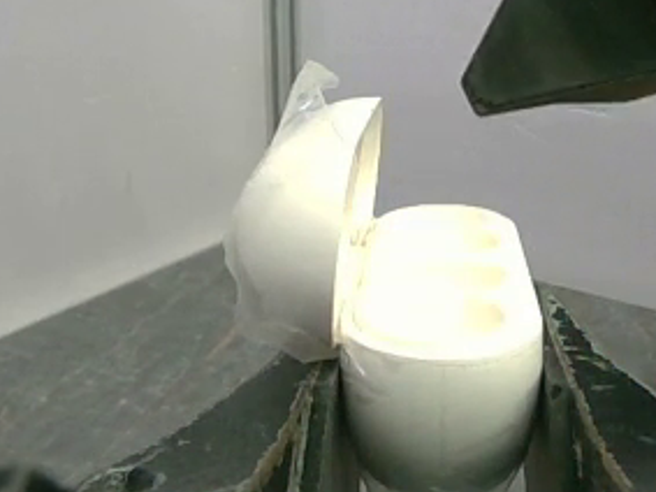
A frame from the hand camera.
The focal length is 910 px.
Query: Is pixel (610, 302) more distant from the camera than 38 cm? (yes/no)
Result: yes
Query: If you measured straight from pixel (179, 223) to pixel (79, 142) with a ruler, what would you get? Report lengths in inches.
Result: Approximately 6.2 in.
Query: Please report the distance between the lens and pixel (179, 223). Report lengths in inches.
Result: That's 38.7 in.
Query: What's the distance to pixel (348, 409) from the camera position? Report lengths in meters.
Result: I'd estimate 0.110 m.
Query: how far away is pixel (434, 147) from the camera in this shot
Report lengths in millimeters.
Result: 955 mm, roughly.
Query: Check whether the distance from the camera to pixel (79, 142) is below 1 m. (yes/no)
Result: yes
